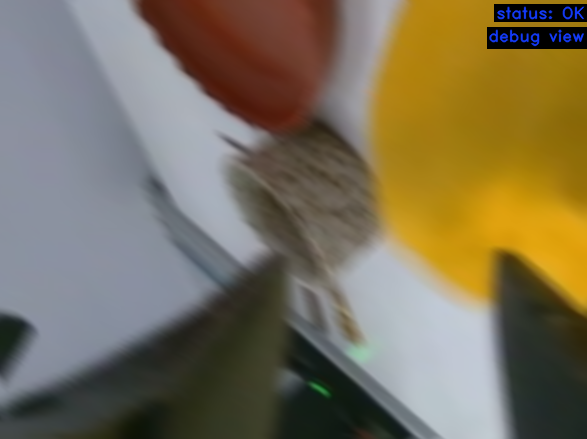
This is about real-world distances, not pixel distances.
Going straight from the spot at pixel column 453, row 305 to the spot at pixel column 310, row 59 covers 128 mm.
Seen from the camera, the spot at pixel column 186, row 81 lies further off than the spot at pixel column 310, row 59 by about 157 mm.
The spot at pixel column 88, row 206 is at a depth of 744 mm.
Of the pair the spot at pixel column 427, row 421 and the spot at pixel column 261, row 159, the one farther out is the spot at pixel column 427, row 421.
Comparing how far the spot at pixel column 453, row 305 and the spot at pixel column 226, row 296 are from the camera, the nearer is the spot at pixel column 226, row 296.
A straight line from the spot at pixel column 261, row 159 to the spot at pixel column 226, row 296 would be 194 mm long.
